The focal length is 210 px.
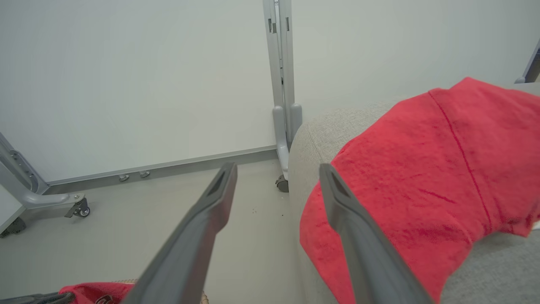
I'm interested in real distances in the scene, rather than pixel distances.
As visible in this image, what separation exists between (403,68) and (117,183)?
120.7 centimetres

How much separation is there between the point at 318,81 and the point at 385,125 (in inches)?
23.54

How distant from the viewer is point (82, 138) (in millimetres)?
721

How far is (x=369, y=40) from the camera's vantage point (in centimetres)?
65.4

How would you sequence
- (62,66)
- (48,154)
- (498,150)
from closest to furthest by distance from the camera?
(498,150) < (62,66) < (48,154)

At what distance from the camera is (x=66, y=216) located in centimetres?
67.4

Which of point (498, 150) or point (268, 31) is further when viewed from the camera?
point (268, 31)

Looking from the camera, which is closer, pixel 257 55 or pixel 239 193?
pixel 257 55

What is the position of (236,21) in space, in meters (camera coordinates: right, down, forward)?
(-0.093, -0.377, 0.595)

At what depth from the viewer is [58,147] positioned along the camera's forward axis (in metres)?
0.72

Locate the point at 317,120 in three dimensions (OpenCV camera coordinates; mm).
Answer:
(91, -58, 392)

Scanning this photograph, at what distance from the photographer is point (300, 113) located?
752 millimetres

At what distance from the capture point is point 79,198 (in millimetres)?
700

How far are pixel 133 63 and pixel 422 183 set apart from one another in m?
0.76

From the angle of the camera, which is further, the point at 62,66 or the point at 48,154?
the point at 48,154

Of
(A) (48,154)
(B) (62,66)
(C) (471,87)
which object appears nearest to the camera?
(C) (471,87)

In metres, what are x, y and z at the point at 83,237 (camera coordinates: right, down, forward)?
(-0.603, 0.282, 0.650)

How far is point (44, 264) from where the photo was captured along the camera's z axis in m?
0.58

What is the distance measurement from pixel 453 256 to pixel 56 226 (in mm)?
1061

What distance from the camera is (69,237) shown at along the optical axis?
0.65 metres

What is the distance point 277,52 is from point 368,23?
29.4cm

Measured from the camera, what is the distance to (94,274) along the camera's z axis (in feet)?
1.77

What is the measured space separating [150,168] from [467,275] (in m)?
0.92
